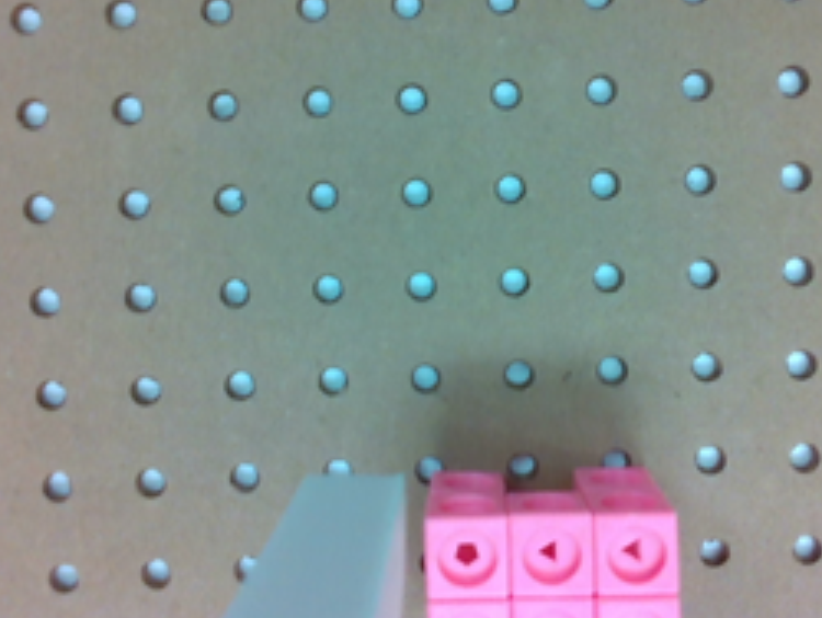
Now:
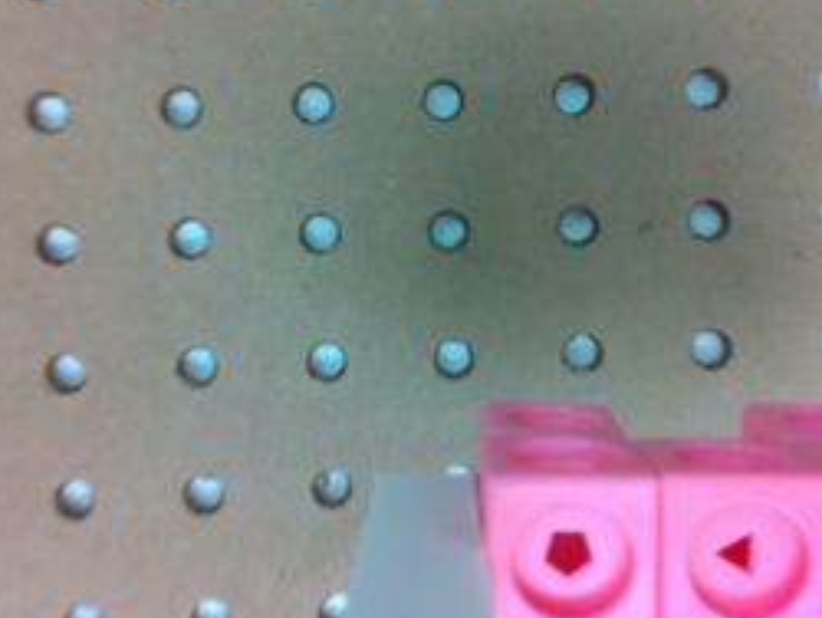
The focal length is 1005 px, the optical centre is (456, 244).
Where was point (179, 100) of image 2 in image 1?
[232, 287]
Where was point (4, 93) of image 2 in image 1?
[108, 285]
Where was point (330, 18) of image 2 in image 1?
[339, 229]
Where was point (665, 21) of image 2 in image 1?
[578, 230]
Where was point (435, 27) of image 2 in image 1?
[414, 235]
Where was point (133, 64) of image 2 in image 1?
[199, 263]
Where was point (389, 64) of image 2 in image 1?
[382, 261]
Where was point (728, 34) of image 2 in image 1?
[623, 239]
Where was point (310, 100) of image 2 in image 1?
[326, 286]
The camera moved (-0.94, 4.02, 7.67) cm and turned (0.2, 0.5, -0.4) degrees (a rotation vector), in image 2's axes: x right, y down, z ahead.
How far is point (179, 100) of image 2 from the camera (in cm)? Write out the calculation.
In image 1: (232, 287)
Lens distortion: small
With the camera's turn undone = (232, 287) rotated by (-0.2, -0.5, 0.4) degrees = (222, 289)
Parallax in y = 289 - 100 = 189 px
Pixels from centre = 289 - 244 = 45 px
Depth = (focal length * move down - pixels from centre * move ahead) / parallax = (1005 * 4.02 - 45 * 7.67) / 189 = (4040.1 - 345.15) / 189 = 3694.95 / 189 = 19.6 cm
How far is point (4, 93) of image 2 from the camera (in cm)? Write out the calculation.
In image 1: (108, 285)
Lens distortion: small
With the camera's turn undone = (108, 285) rotated by (-0.2, -0.5, 0.4) degrees = (98, 286)
Parallax in y = 286 - 93 = 193 px
Pixels from centre = 286 - 244 = 42 px
Depth = (focal length * move down - pixels from centre * move ahead) / parallax = (1005 * 4.02 - 42 * 7.67) / 193 = (4040.1 - 322.14) / 193 = 3717.96 / 193 = 19.3 cm
